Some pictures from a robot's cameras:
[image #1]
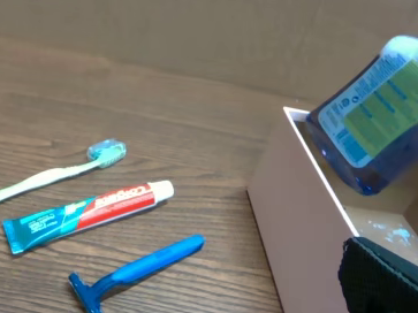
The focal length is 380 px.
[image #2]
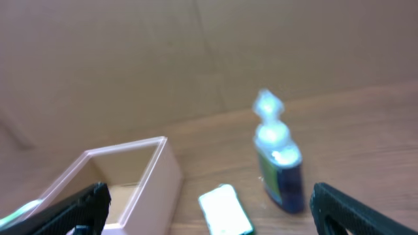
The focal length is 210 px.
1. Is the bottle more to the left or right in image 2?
Right
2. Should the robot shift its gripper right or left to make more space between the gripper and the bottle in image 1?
Left
